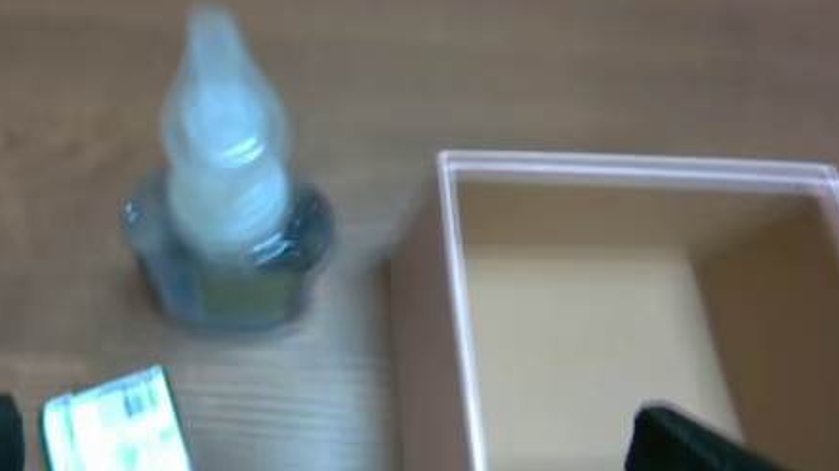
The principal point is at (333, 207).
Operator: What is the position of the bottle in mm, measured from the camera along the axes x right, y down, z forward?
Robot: [-35, 5, 205]
